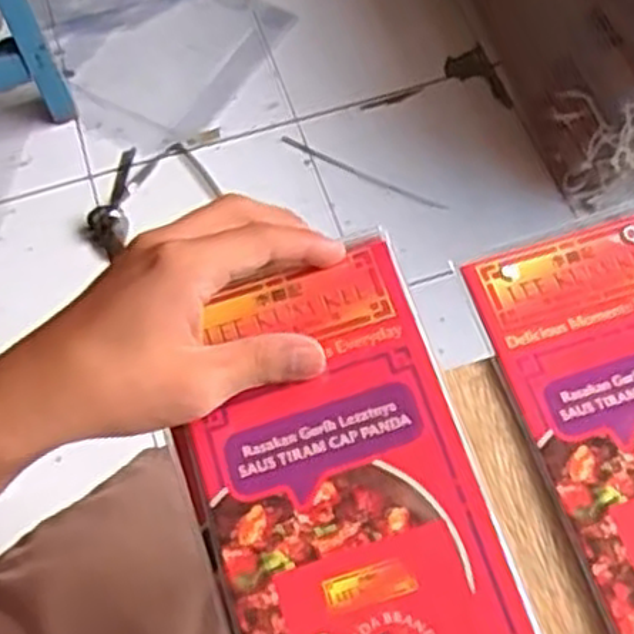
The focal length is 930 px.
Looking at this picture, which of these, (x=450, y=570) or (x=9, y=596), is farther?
(x=9, y=596)

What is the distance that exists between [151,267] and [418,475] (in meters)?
0.14

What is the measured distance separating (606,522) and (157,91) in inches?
51.11

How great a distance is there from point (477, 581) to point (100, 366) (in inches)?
6.70

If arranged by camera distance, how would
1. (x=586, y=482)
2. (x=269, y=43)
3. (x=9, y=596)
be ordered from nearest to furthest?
(x=586, y=482), (x=9, y=596), (x=269, y=43)

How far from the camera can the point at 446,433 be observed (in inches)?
15.64

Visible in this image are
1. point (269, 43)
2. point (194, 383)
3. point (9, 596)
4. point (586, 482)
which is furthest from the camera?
point (269, 43)

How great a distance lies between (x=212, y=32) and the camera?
1.59 meters

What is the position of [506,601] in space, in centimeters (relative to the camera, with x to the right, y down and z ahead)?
(7.3, 11.0, 36.8)

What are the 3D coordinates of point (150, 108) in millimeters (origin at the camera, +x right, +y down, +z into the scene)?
(-281, -351, 1546)

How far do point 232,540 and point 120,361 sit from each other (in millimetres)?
88

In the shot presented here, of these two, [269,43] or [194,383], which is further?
[269,43]

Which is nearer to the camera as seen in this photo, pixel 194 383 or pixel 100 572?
pixel 194 383

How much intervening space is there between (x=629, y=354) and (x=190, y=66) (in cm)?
126.8

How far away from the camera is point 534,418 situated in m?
0.43

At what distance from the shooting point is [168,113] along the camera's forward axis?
1.54 meters

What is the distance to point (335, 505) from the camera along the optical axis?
388 millimetres

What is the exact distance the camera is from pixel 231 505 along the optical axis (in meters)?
0.39

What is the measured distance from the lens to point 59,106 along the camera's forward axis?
1.47 metres

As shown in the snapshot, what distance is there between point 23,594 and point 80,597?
0.03 meters

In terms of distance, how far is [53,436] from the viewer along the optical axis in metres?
0.37

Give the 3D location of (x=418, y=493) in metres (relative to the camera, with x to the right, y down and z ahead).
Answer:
(0.041, 0.072, 0.389)

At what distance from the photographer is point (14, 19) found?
1337mm
